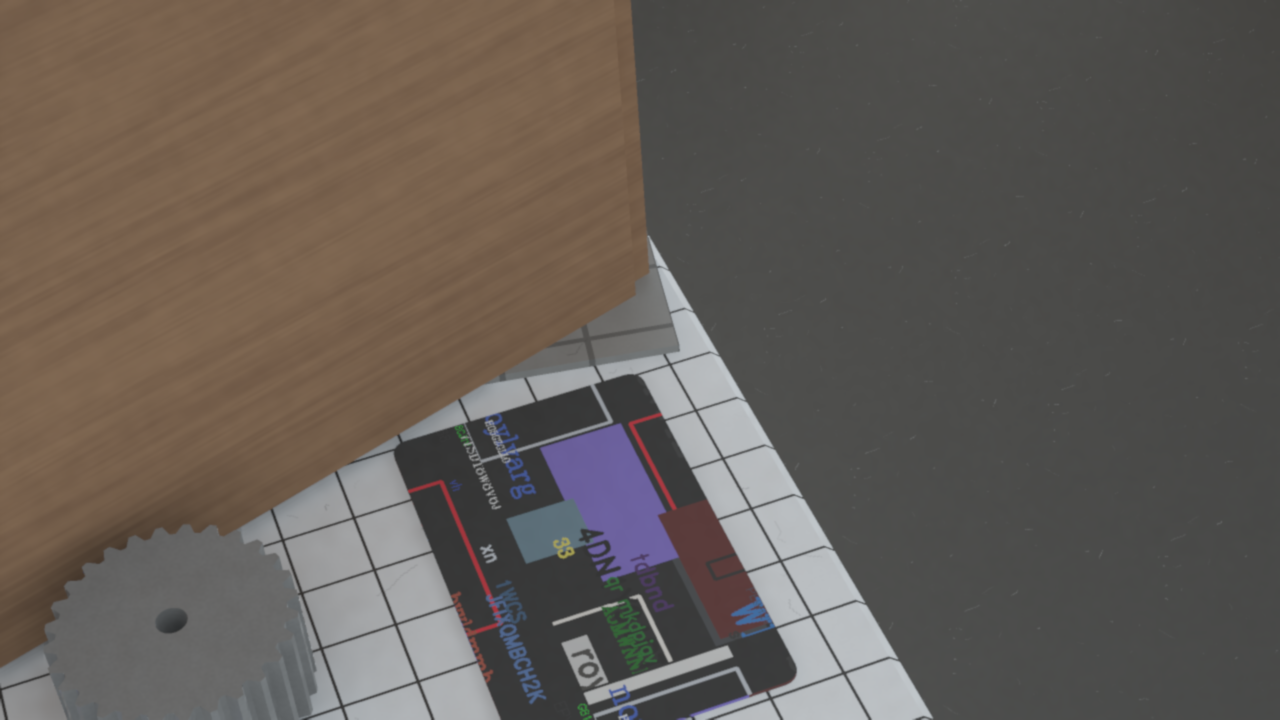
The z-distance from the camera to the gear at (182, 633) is 40.4 centimeters.
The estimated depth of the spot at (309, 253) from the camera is 42.0 centimeters.
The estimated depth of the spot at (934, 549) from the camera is 165.5 centimeters.
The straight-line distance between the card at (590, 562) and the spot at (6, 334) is 11.9 centimeters.
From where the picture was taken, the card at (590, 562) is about 43.9 centimeters away.
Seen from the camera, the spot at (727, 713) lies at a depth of 41.3 centimeters.
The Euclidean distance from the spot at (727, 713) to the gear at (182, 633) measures 9.8 centimeters.
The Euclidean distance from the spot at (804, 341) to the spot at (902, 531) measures 21.1 centimeters.
